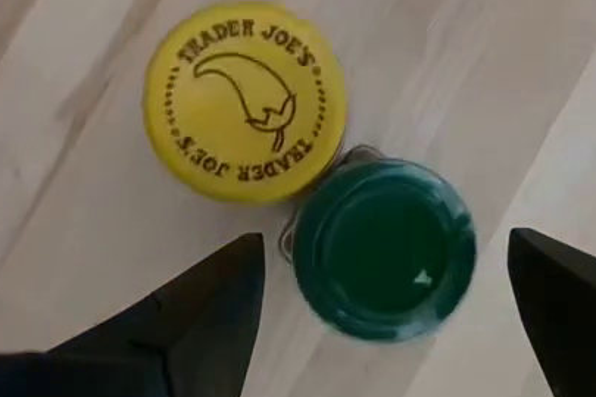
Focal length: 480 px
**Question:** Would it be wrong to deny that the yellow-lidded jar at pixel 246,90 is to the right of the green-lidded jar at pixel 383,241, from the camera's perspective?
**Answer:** no

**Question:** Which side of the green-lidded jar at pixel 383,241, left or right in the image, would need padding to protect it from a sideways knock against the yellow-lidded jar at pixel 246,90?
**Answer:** left

